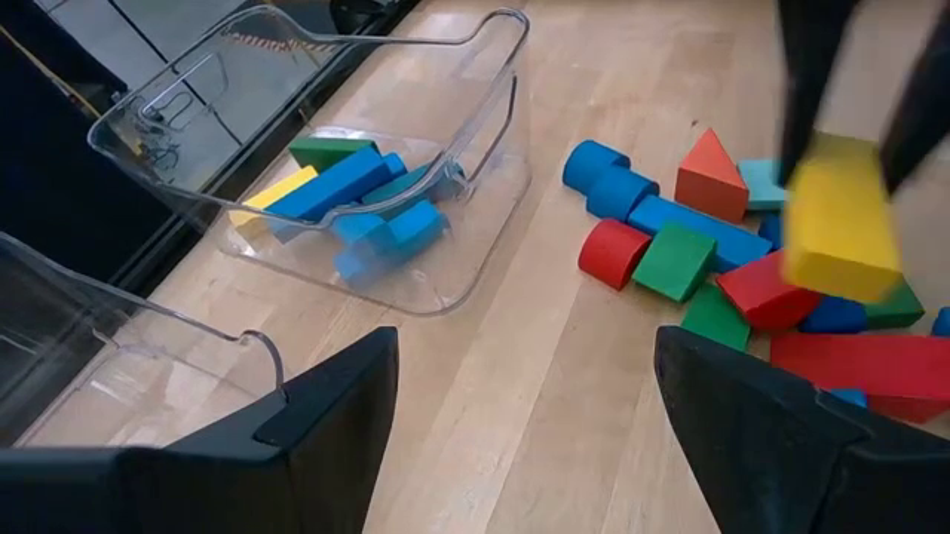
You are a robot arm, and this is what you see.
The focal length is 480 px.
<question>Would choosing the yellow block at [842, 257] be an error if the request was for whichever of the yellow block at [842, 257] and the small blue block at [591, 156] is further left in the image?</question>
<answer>Yes.</answer>
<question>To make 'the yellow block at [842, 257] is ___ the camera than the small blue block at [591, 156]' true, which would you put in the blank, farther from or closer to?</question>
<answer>Closer to.</answer>
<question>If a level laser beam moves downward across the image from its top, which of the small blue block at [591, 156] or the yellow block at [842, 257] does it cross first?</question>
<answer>The small blue block.</answer>
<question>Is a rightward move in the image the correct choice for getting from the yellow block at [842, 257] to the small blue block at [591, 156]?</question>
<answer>No.</answer>
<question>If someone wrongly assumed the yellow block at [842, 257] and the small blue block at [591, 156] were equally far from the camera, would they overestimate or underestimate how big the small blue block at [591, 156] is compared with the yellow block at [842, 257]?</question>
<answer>Underestimate.</answer>
